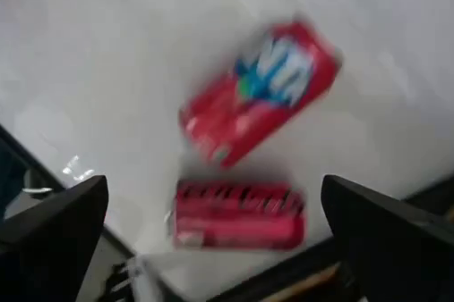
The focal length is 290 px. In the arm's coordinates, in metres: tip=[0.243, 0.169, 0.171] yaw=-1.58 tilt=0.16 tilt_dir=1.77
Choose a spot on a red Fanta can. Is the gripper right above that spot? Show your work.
Red Fanta can: at (258, 93)
Going straight down, the gripper lands at: (230, 105)
Offset right in the image ≈ 0.020 m
Offset up in the image ≈ 0.011 m
Image right, in the arm's axes = (cos(yaw), sin(yaw)) = (cos(-1.58), sin(-1.58)) = (-0.009, -1.000)
Image up, in the arm's axes = (-sin(yaw), cos(yaw)) = (1.000, -0.009)
Move = offset right × image right + offset up × image up = 0.020 × (-0.009, -1.000) + 0.011 × (1.000, -0.009) = (0.011, -0.020) m
Goal = tip + move = (0.243, 0.169) + (0.011, -0.020) = (0.254, 0.149) m
Distance to move = √(0.011² + (-0.020)²) = 0.023 m
Lined up (within 0.02 m)? 0.023 ≥ 0.02, so no
